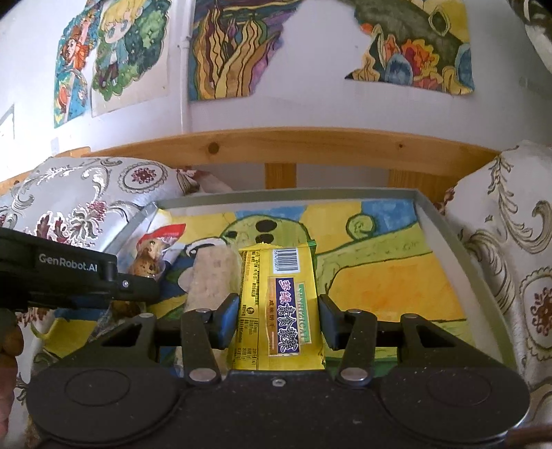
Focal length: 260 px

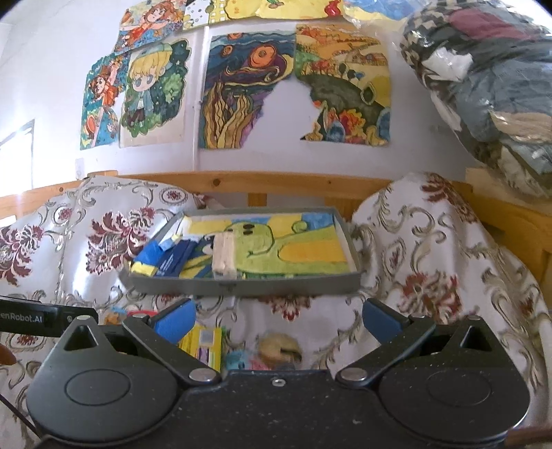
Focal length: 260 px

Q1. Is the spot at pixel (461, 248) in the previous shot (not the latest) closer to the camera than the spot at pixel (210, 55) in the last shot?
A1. yes

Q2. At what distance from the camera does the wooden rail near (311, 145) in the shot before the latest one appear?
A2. 35.0 centimeters

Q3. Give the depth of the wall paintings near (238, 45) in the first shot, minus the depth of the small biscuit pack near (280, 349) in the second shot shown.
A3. 9.2 centimeters

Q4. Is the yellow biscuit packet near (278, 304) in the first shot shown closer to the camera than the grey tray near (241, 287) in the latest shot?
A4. yes

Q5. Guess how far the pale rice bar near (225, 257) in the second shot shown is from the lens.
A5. 38.8 centimeters

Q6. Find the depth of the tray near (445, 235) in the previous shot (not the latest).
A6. 21.0 centimeters

